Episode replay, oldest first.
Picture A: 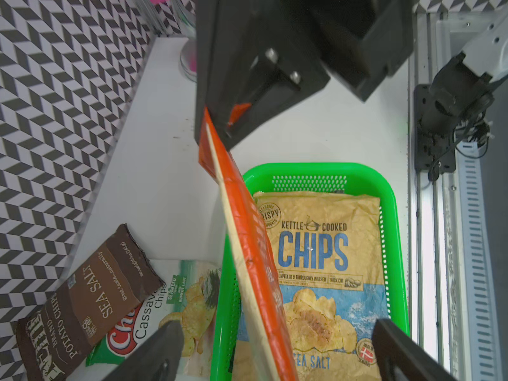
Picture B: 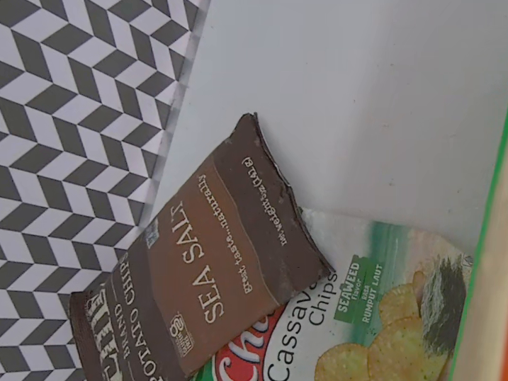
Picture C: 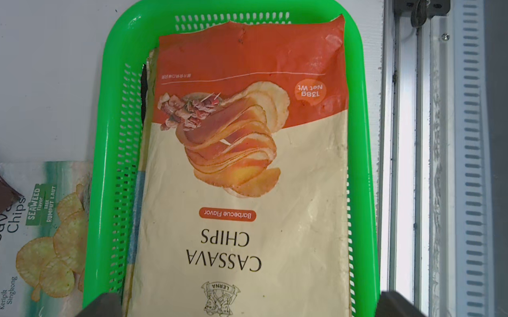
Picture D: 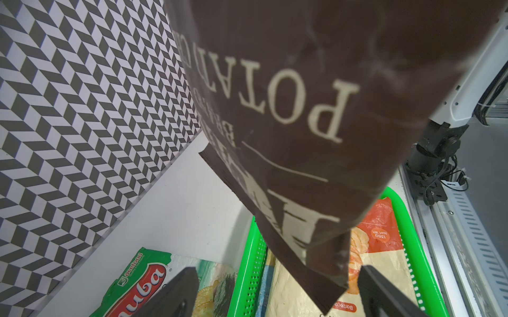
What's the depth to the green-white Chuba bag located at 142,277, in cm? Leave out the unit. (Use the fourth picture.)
36.7

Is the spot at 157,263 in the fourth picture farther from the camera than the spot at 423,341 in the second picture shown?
yes

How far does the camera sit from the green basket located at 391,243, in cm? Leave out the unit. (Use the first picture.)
30.3

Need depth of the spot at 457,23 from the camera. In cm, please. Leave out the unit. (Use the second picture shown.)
36.4

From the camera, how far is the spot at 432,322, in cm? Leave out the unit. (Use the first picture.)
33.2

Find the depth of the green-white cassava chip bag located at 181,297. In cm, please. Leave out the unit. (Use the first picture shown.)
42.2

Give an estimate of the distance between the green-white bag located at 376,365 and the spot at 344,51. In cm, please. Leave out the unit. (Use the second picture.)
25.4

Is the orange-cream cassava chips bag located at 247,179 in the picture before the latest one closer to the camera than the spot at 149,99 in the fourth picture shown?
yes

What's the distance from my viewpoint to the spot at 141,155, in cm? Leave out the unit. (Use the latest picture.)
51.7

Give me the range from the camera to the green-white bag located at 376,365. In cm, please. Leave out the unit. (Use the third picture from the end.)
35.4

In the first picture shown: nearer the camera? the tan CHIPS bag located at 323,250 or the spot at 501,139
tan CHIPS bag located at 323,250

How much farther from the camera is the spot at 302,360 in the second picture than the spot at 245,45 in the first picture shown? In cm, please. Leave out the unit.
29.0

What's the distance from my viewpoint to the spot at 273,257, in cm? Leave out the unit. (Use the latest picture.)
30.7

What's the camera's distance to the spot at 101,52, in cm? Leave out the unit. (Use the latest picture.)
40.4

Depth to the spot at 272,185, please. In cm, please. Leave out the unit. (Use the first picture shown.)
40.2

